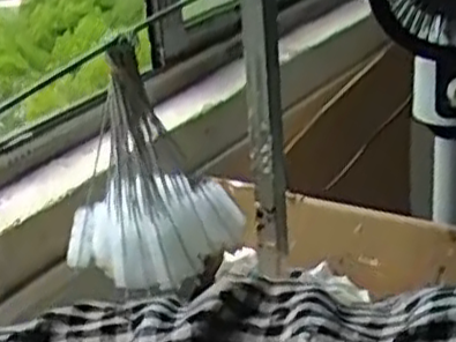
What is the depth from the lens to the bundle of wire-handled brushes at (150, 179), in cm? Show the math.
Edges: (127, 39), (127, 290)
Actual size parallel to the image plane: about 20.8 cm
Size in the image = 290 - 39 = 251 px
Focal length: about 820 px
Distance from the camera = focal length * actual size / size in the image = 820 * 20.8 / 251 = 68.0 cm
